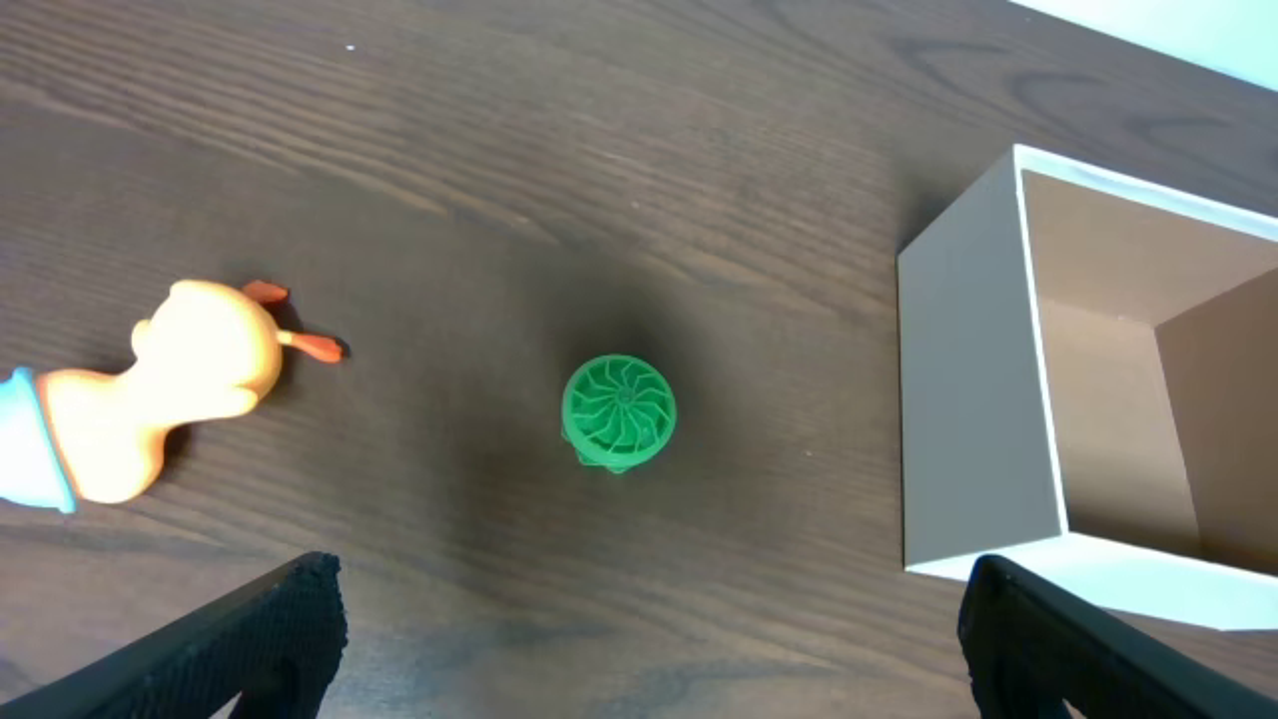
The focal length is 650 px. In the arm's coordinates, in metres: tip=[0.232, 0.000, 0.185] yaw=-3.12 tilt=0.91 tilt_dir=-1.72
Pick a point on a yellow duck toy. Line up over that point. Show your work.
Yellow duck toy: at (202, 376)
Going straight down, the gripper lands at: (535, 635)
Error right in the picture ≈ -0.137 m
Error up in the picture ≈ 0.088 m
Picture right, in the arm's axes = (cos(yaw), sin(yaw)) = (cos(-3.12), sin(-3.12)) = (-1.000, -0.022)
Picture up, in the arm's axes = (-sin(yaw), cos(yaw)) = (0.022, -1.000)
Move = error right × picture right + error up × picture up = -0.137 × (-1.000, -0.022) + 0.088 × (0.022, -1.000) = (0.139, -0.085) m
Target = tip + move = (0.232, 0.000) + (0.139, -0.085) = (0.371, -0.085) m
Length of the move = √(0.139² + (-0.085)²) = 0.163 m
Lined up before moving (within 0.02 m)? 0.163 ≥ 0.02, so no
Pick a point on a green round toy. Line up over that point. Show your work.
Green round toy: at (620, 398)
Going straight down, the gripper lands at: (535, 635)
Error right in the picture ≈ 0.027 m
Error up in the picture ≈ 0.097 m
Picture right, in the arm's axes = (cos(yaw), sin(yaw)) = (cos(-3.12), sin(-3.12)) = (-1.000, -0.022)
Picture up, in the arm's axes = (-sin(yaw), cos(yaw)) = (0.022, -1.000)
Move = error right × picture right + error up × picture up = 0.027 × (-1.000, -0.022) + 0.097 × (0.022, -1.000) = (-0.025, -0.098) m
Target = tip + move = (0.232, 0.000) + (-0.025, -0.098) = (0.207, -0.098) m
Length of the move = √((-0.025)² + (-0.098)²) = 0.101 m
Lined up before moving (within 0.02 m)? 0.101 ≥ 0.02, so no
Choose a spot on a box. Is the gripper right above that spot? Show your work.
Box: at (1089, 278)
Going straight down, the gripper lands at: (535, 635)
Error right in the picture ≈ 0.301 m
Error up in the picture ≈ 0.195 m
Picture right, in the arm's axes = (cos(yaw), sin(yaw)) = (cos(-3.12), sin(-3.12)) = (-1.000, -0.022)
Picture up, in the arm's axes = (-sin(yaw), cos(yaw)) = (0.022, -1.000)
Move = error right × picture right + error up × picture up = 0.301 × (-1.000, -0.022) + 0.195 × (0.022, -1.000) = (-0.297, -0.202) m
Target = tip + move = (0.232, 0.000) + (-0.297, -0.202) = (-0.065, -0.202) m
Length of the move = √((-0.297)² + (-0.202)²) = 0.359 m
Lined up (within 0.02 m)? 0.359 ≥ 0.02, so no
